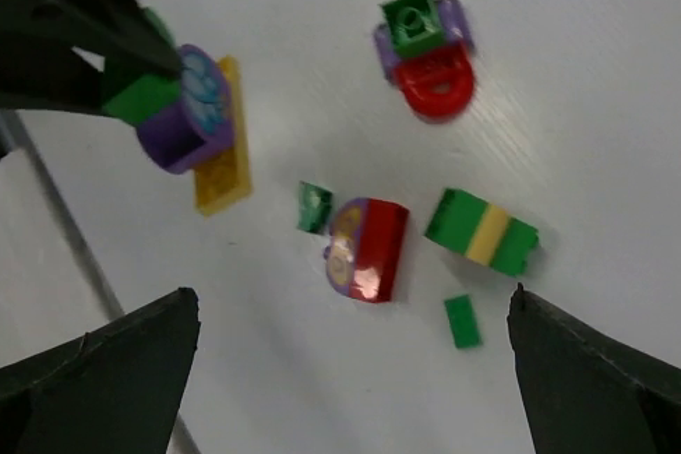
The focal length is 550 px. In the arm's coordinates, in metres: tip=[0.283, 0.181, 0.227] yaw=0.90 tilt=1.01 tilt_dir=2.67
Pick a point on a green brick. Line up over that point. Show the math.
Green brick: at (410, 16)
Going straight down, the gripper lands at: (465, 296)
Error right in the image ≈ -0.026 m
Error up in the image ≈ 0.172 m
Image right, in the arm's axes = (cos(yaw), sin(yaw)) = (cos(0.90), sin(0.90)) = (0.622, 0.783)
Image up, in the arm's axes = (-sin(yaw), cos(yaw)) = (-0.783, 0.622)
Move = error right × image right + error up × image up = -0.026 × (0.622, 0.783) + 0.172 × (-0.783, 0.622) = (-0.151, 0.087) m
New position = tip + move = (0.283, 0.181) + (-0.151, 0.087) = (0.132, 0.268) m
Distance to move = √((-0.151)² + 0.087²) = 0.174 m
Already lined up (within 0.02 m)? 0.174 ≥ 0.02, so no
